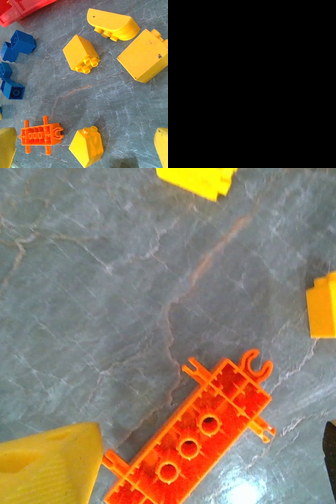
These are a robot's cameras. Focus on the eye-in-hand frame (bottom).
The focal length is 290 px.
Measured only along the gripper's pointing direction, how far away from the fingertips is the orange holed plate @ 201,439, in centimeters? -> Approx. 4.5 centimeters.
